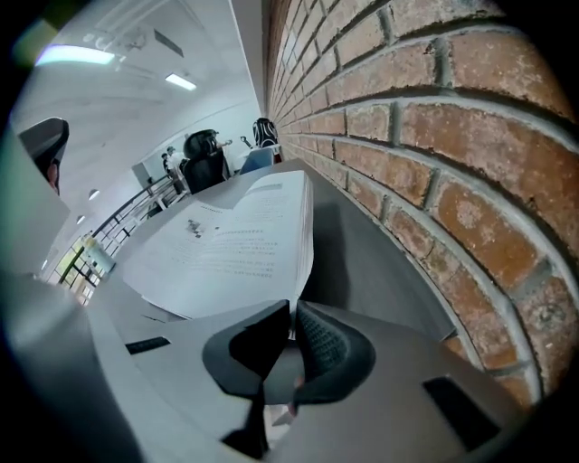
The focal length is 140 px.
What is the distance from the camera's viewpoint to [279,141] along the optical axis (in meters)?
1.563

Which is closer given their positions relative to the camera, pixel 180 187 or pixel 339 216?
pixel 339 216

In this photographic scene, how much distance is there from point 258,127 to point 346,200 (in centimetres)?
198.2

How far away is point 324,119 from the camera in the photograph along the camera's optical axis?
26.6cm

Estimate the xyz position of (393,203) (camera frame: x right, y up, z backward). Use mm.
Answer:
(132, 41, -156)

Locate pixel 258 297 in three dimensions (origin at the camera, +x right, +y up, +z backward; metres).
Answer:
(-0.034, -0.059, -0.118)

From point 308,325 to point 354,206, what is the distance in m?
0.235

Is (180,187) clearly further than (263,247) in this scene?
Yes

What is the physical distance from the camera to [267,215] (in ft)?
0.553

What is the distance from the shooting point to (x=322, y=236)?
8.25 inches

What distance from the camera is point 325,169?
375mm

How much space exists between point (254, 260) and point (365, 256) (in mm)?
138

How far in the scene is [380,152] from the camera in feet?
0.492

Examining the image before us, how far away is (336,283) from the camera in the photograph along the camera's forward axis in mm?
148

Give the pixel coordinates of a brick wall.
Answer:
(434, 136)

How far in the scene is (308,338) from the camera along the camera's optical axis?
8.1 cm

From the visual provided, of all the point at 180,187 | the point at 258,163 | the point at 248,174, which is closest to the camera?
the point at 248,174

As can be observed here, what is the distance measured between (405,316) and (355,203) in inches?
8.42

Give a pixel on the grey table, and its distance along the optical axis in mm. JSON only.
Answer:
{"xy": [374, 245], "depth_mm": 175}

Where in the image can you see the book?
[232,239]
